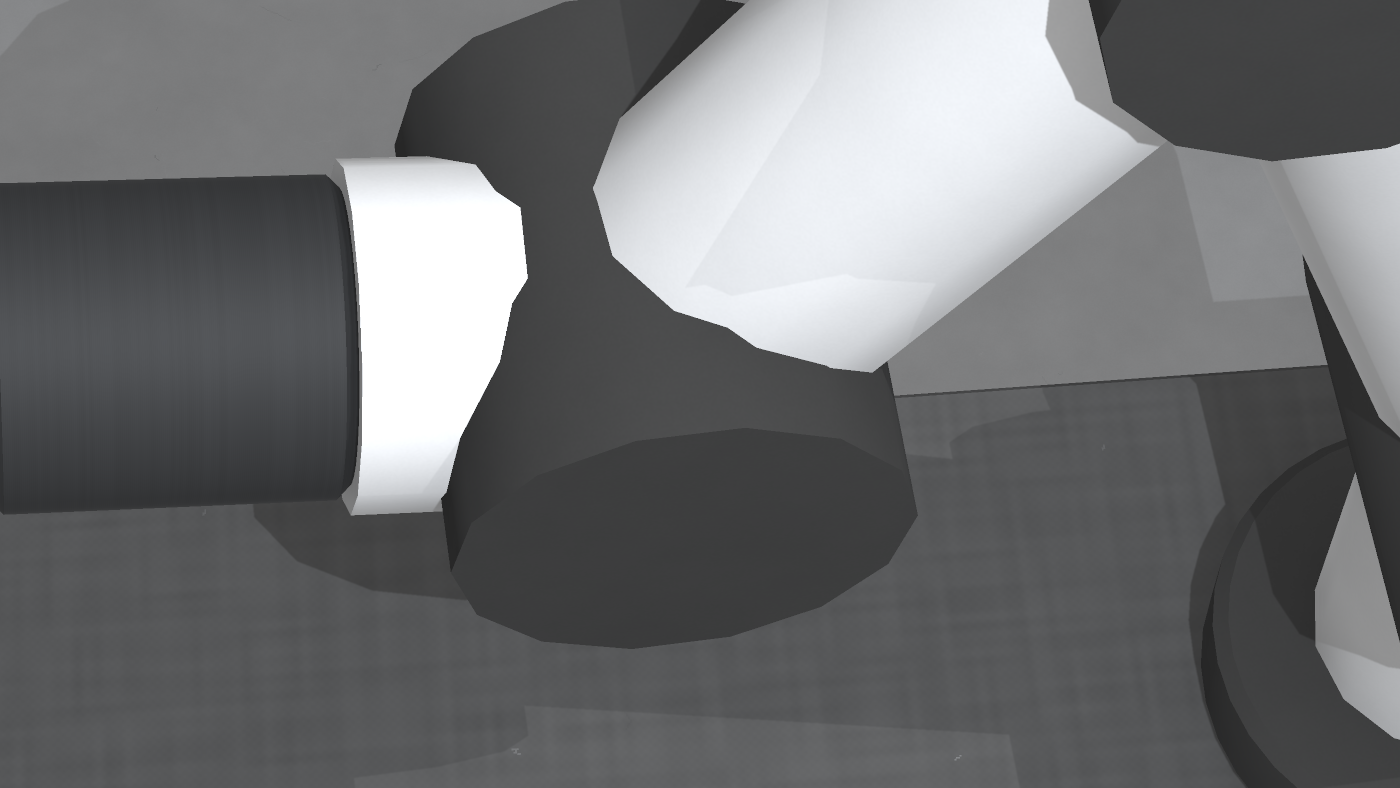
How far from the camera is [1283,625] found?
1126 mm

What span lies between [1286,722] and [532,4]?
117.7 cm

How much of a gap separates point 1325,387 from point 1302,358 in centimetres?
91.6

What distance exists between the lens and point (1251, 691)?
3.659 ft

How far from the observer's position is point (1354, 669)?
109.7 centimetres

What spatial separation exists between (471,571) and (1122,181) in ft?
4.404

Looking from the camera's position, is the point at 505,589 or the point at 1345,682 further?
the point at 1345,682

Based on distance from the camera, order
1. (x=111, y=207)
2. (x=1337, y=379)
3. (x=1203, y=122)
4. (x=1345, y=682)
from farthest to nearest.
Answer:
(x=1345, y=682) > (x=1337, y=379) > (x=111, y=207) > (x=1203, y=122)

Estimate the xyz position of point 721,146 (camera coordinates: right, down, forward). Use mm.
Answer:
(4, -52, 816)

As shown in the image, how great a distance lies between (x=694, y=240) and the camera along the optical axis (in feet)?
2.709

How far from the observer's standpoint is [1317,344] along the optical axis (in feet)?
6.936

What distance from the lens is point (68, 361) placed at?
2.725 feet

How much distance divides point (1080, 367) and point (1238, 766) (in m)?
0.981

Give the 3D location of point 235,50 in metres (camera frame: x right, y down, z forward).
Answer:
(-0.261, -0.193, 2.197)

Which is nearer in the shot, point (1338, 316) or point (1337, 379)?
point (1338, 316)

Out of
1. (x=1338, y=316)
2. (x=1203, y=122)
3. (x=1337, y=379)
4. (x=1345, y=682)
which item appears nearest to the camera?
(x=1203, y=122)

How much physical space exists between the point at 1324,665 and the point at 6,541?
1.286 ft

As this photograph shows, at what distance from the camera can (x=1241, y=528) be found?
1.143m

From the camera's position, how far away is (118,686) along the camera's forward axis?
1.150 m

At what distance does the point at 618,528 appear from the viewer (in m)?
0.853

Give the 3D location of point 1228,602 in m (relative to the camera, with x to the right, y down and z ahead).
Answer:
(0.153, 0.060, 1.129)

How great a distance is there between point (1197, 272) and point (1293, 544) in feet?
3.306

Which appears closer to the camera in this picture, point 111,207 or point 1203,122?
point 1203,122
